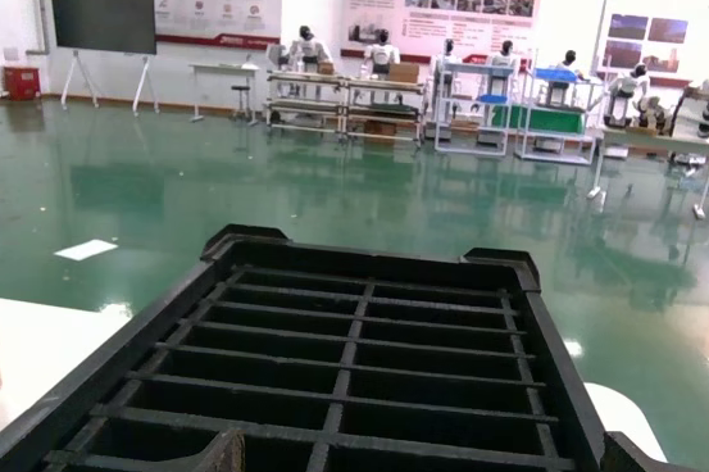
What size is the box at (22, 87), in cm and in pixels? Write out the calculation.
True size ≈ 43.9 cm
Edges: (22, 67), (22, 100)
Apparent size = 100 - 67 = 33 px
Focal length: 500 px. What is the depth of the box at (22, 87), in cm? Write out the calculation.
Distance from the camera = focal length × true size / apparent size = 500 × 43.9 / 33 = 665.2 cm
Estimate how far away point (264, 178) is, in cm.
424.4
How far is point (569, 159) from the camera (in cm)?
605.9
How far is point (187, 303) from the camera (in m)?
0.440
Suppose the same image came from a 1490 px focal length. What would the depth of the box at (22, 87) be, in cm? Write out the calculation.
Distance from the camera = focal length × true size / apparent size = 1490 × 43.9 / 33 = 1982.2 cm
